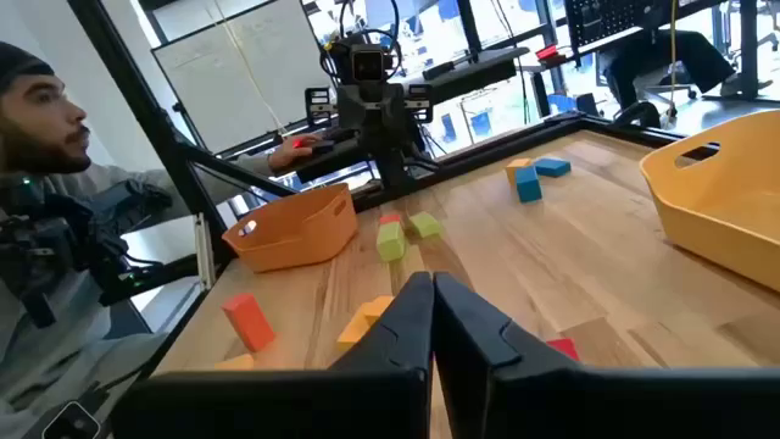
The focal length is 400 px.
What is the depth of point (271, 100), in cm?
308.1
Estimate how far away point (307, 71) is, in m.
3.009
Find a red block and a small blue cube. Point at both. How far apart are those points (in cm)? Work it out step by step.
Red block: at (241, 309), depth: about 43.3 cm
Small blue cube: at (551, 166), depth: about 59.9 cm
Difference across the image: about 44.0 cm
Depth difference = 59.9 - 43.3 = 16.6 cm
Straight-line distance = sqrt(difference across the image^2 + depth difference^2) = sqrt(44.0^2 + 16.6^2) = 47.0 cm
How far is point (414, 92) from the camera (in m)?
0.575
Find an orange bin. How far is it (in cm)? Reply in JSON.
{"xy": [294, 239], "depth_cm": 59.0}
